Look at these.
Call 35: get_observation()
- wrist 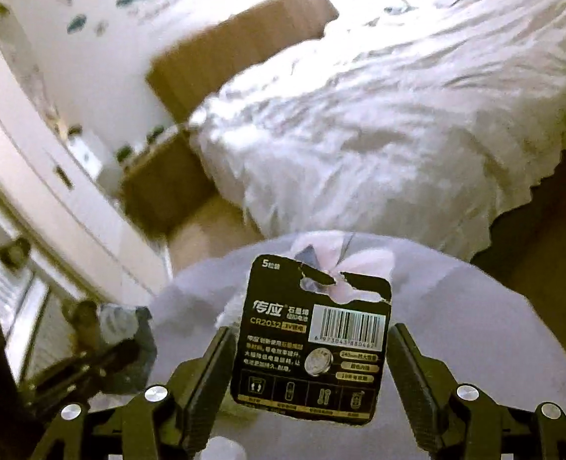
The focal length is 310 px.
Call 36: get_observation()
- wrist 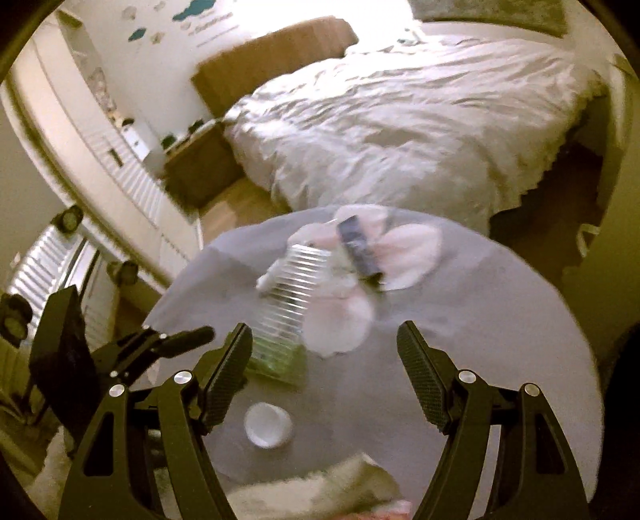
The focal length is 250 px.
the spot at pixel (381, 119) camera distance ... 533 mm
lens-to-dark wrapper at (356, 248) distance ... 238 mm
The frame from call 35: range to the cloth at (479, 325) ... 162 mm
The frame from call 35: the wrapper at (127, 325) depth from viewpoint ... 215 mm
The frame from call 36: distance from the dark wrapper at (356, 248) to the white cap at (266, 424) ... 177 mm
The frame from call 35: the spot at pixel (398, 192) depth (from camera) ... 423 mm
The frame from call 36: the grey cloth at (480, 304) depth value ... 156 mm
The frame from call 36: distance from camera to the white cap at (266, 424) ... 160 mm
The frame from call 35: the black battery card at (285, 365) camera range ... 109 mm
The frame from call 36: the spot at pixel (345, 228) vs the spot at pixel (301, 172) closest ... the spot at pixel (345, 228)
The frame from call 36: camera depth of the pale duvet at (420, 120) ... 459 mm
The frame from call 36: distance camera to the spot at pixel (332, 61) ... 1587 mm
